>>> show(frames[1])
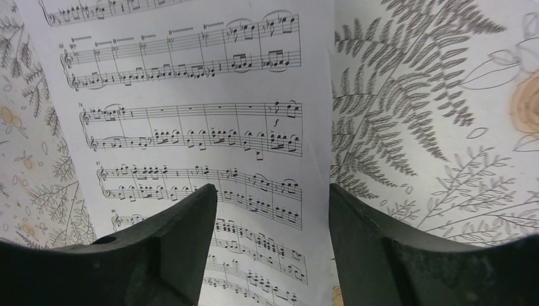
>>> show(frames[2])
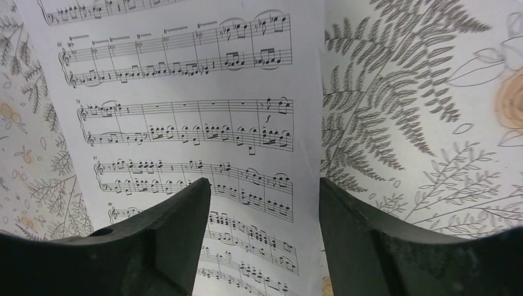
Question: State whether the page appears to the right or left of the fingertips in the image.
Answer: left

